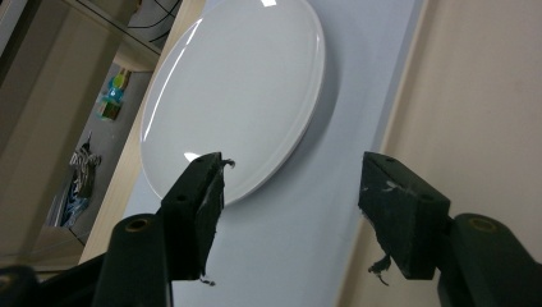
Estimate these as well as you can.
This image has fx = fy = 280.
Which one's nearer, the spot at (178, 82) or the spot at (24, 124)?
The spot at (178, 82).
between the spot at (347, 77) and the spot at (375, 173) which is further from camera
The spot at (347, 77).
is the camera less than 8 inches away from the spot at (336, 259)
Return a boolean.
True
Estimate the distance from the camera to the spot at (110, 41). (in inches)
50.2 inches.
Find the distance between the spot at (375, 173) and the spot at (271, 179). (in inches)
4.5 inches.
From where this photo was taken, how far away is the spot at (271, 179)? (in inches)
7.7 inches.
